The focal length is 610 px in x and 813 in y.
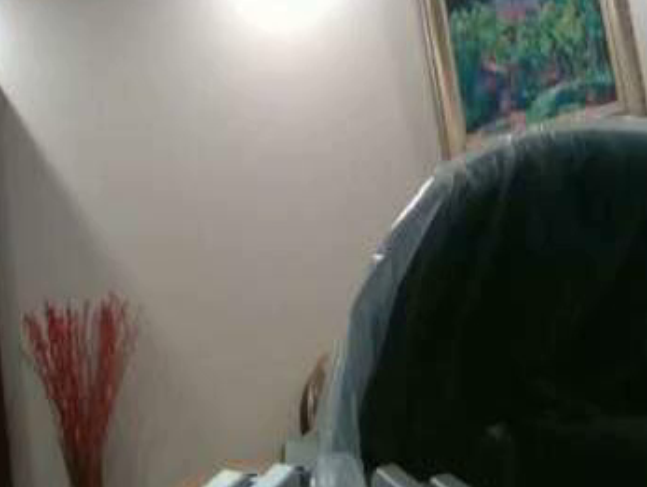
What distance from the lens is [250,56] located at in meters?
2.45

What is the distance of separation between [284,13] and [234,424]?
124.0 cm

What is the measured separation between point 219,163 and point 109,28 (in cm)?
63.2

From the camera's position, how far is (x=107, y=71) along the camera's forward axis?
2440mm

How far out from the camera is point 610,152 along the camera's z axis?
0.25 m

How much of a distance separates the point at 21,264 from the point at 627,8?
250.5cm

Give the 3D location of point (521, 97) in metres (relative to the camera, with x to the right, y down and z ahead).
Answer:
(0.776, -0.431, 2.441)

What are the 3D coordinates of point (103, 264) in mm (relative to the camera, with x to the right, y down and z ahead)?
(-870, 60, 2351)

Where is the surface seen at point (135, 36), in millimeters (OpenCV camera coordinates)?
(-774, -637, 2459)

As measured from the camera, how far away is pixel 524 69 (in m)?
2.45

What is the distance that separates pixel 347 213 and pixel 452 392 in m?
2.11

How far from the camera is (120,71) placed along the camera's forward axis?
8.006 feet

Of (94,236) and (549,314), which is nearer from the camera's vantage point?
(549,314)

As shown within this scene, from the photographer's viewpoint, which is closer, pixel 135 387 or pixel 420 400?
pixel 420 400

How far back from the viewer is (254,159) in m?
2.40

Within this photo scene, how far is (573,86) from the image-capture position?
96.41 inches

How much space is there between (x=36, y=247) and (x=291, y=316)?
103.8 centimetres

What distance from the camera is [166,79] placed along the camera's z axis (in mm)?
2439

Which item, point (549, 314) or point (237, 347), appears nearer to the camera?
point (549, 314)

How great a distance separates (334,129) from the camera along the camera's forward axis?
7.935ft

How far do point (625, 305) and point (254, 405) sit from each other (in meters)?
2.10
